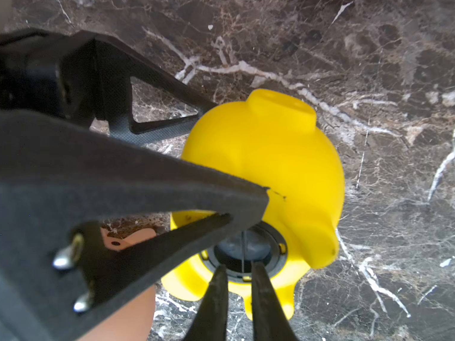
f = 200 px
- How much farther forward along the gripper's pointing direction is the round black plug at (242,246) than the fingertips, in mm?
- It's 12 millimeters.
